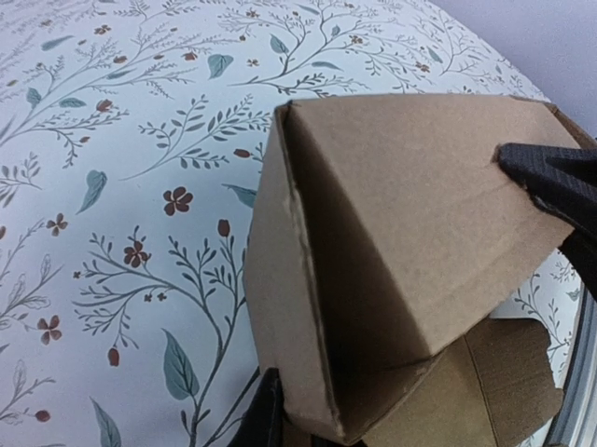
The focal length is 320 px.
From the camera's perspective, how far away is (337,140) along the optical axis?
6.4 cm

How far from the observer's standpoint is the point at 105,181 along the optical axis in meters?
0.154

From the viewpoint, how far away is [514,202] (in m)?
0.069

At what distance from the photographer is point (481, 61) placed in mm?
357

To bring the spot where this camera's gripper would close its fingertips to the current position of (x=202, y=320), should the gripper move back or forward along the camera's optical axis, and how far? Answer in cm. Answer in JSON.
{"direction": "forward", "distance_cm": 4.2}

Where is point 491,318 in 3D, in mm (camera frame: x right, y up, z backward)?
(124, -63, -169)

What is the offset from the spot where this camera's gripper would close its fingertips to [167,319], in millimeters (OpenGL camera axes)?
(-58, 7, -38)

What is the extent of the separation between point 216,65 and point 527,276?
0.763 ft

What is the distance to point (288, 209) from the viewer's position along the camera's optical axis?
6.2cm

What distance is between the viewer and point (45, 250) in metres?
0.128

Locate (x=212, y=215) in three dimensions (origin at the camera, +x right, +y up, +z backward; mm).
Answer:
(-43, 2, -160)

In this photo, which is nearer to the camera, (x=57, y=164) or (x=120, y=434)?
(x=120, y=434)

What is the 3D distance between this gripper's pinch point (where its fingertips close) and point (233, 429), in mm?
52

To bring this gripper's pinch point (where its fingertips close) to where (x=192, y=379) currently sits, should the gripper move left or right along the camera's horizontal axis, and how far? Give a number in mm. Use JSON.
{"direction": "left", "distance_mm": 45}

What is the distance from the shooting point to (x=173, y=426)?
0.109 m

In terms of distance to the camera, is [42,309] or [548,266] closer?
[42,309]

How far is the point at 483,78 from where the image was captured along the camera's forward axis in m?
0.328

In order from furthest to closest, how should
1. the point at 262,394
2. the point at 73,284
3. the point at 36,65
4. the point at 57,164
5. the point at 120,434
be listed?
the point at 36,65 → the point at 57,164 → the point at 73,284 → the point at 120,434 → the point at 262,394

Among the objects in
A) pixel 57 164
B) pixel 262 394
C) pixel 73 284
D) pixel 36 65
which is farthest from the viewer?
pixel 36 65

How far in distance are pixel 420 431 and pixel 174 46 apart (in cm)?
30.7

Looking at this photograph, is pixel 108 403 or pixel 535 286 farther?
pixel 535 286

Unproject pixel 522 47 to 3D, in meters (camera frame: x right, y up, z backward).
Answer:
(0.392, 0.296, -0.398)

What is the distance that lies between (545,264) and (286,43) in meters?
0.291

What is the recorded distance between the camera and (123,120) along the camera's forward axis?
0.571ft

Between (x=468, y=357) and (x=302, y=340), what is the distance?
139mm

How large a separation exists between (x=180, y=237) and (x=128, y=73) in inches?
5.50

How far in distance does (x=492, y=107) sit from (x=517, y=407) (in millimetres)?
173
